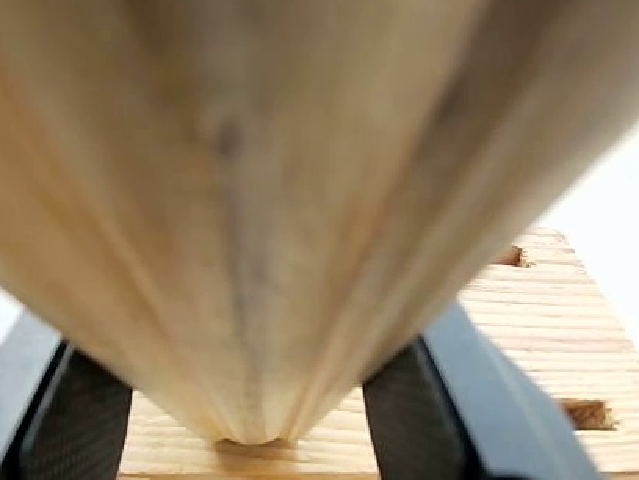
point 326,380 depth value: 7.5cm
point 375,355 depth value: 7.3cm
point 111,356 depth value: 6.5cm
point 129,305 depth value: 5.8cm
